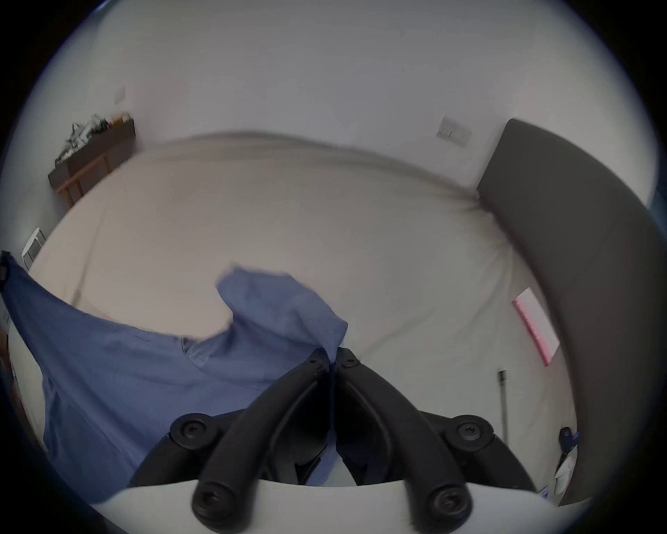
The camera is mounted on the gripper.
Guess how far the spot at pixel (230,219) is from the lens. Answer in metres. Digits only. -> 0.370
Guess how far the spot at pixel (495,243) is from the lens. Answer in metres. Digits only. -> 0.533
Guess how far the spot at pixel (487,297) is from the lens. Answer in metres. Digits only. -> 0.355
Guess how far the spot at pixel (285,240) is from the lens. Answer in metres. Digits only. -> 0.355
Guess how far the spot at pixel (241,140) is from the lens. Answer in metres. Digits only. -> 0.724
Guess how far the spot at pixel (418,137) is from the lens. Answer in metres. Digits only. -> 0.763
